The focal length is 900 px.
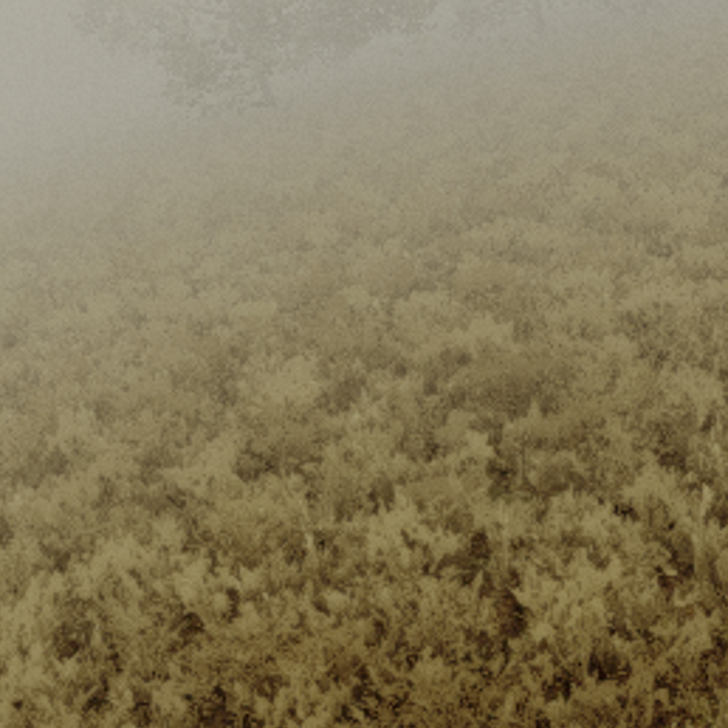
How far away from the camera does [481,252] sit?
11185mm

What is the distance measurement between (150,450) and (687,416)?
4272mm

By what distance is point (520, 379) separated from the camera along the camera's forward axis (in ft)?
23.9

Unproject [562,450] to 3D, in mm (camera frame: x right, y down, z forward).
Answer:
(1420, 638, 6639)

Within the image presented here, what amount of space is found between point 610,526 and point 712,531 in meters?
0.63

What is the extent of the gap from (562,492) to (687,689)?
79.4 inches

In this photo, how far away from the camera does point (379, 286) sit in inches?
413

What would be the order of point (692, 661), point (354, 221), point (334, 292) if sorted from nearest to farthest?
point (692, 661) → point (334, 292) → point (354, 221)

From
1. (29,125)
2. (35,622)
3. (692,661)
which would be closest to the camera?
(692,661)

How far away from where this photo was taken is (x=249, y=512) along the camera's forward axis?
569cm

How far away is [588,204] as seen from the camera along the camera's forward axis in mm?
11933

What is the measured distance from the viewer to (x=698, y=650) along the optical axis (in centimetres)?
449

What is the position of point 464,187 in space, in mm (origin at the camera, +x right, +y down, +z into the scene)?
(1629, -2938, 15512)

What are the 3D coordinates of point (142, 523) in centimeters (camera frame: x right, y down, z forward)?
(-163, 117, 643)

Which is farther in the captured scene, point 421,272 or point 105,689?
point 421,272

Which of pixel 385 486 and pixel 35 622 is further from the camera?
pixel 385 486

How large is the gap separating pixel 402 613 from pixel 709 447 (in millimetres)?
2378

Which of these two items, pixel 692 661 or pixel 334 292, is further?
pixel 334 292

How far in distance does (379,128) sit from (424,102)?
552cm

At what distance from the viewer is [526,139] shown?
714 inches

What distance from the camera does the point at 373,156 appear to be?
1887cm

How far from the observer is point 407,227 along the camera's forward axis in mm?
12717

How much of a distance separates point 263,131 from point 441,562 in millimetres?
22150
